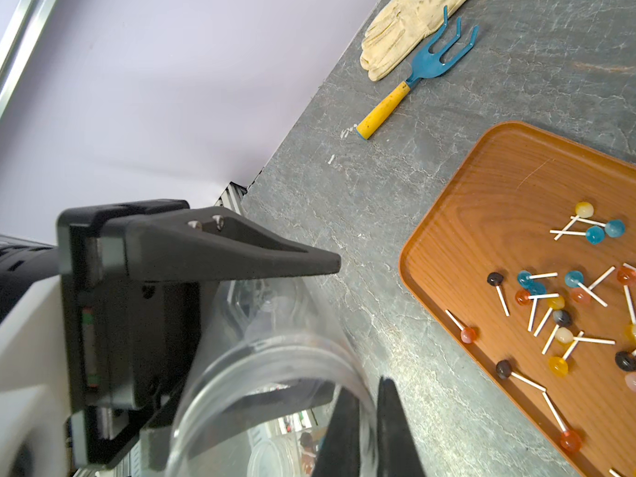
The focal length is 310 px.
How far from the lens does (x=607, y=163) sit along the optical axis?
0.26 m

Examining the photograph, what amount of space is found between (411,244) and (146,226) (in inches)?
12.70

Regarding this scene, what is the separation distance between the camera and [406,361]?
1.181 feet

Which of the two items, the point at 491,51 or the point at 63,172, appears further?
the point at 63,172

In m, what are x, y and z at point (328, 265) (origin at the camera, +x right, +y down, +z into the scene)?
(0.006, 0.011, 0.146)

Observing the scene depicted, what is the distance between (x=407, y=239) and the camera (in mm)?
387

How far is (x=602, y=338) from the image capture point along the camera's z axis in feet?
0.77

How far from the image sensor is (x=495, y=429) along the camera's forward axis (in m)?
0.28

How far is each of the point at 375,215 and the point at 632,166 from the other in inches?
11.30

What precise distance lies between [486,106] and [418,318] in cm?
26.2

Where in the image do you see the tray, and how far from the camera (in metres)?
(493, 185), 0.331 metres

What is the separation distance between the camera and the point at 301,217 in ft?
1.85

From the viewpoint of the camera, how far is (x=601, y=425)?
22.6 cm

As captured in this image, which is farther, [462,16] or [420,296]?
[462,16]

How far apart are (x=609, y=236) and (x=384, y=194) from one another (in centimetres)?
26.4

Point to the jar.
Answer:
(272, 386)

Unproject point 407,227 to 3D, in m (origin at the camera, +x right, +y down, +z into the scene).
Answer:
(0.122, -0.015, 0.403)

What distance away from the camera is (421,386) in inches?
13.43

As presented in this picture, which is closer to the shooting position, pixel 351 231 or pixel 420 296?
pixel 420 296
